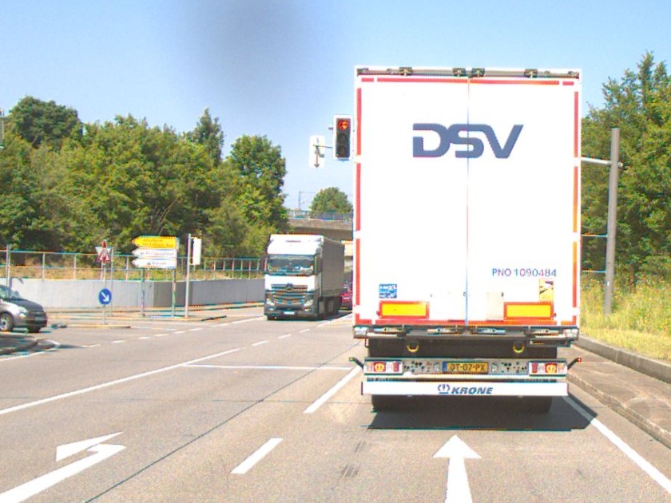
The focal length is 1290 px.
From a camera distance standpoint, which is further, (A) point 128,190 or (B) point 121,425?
(A) point 128,190

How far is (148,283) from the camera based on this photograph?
73.4m

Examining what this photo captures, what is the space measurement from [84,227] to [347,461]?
6272cm

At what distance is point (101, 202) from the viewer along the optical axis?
76477 millimetres

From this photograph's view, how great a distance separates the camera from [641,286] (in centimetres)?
4384

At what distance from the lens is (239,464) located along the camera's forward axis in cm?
1199

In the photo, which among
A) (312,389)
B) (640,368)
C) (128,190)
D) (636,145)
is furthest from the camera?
(128,190)

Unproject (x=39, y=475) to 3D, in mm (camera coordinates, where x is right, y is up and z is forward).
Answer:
(-2496, -1817, 11260)

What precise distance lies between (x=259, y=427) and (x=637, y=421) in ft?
15.4

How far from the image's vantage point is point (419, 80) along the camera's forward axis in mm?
14447

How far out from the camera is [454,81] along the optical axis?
14415mm

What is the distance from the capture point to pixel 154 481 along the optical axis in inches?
424

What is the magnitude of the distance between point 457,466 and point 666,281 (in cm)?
3010

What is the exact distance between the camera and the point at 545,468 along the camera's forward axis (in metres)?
11.8

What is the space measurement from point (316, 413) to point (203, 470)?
5.63m

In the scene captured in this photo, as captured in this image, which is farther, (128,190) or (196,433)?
(128,190)

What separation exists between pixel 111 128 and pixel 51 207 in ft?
31.3

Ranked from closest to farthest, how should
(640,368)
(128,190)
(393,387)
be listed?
(393,387) < (640,368) < (128,190)

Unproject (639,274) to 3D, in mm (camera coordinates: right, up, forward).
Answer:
(11344, -788, 47438)

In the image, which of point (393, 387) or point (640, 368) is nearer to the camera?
point (393, 387)

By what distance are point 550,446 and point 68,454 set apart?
4.92 meters

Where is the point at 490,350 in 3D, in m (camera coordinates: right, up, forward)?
(1.95, -1.19, 16.17)

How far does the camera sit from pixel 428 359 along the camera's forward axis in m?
17.0
